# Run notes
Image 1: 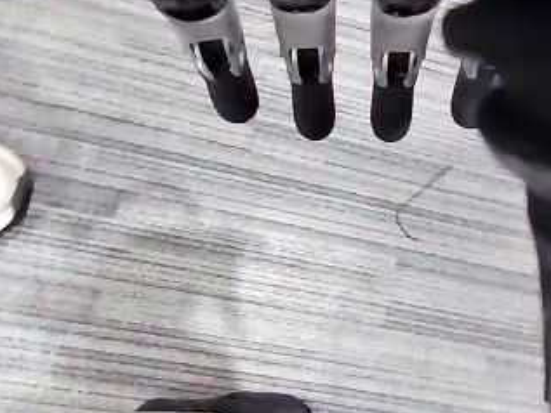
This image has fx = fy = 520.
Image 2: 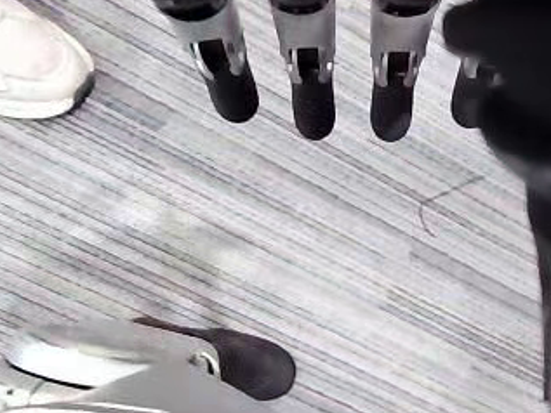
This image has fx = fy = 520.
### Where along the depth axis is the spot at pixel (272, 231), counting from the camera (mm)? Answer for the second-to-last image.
603 mm

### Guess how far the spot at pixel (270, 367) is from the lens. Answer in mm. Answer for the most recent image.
558 mm

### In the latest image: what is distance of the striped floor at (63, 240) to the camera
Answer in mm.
587 mm

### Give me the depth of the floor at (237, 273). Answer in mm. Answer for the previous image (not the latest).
592 mm

